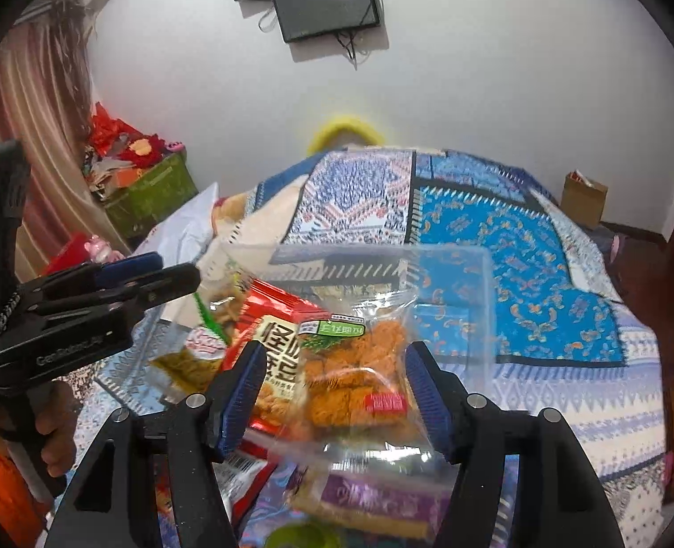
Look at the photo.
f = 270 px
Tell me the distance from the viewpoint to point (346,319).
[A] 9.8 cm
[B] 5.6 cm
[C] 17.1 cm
C
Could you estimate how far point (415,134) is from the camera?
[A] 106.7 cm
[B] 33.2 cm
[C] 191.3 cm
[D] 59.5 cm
A
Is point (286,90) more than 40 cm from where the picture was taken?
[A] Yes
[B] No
A
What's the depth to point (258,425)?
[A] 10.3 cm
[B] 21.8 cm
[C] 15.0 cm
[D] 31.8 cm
C
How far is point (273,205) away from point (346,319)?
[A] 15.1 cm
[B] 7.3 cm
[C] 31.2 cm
C
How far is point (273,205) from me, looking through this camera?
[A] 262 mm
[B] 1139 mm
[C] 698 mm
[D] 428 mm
D
